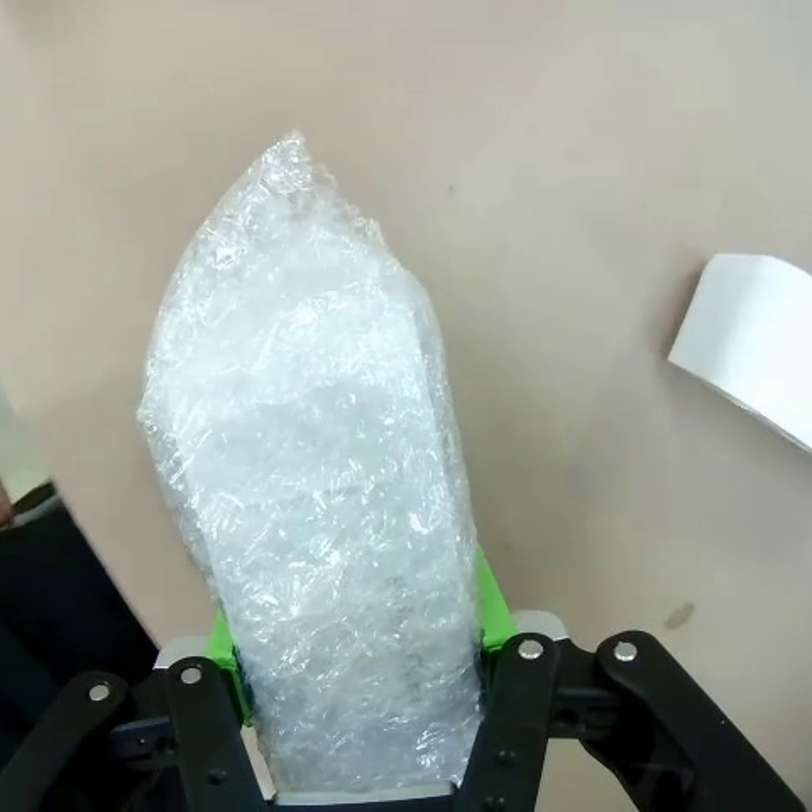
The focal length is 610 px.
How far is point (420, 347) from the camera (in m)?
0.099
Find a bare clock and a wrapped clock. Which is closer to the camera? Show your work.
Bare clock: at (779, 366), depth ≈ 15.2 cm
Wrapped clock: at (323, 506), depth ≈ 10.4 cm
Comparison: 10.4 < 15.2
Closer to the camera: wrapped clock
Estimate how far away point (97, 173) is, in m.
0.244
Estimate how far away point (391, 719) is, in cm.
11.3
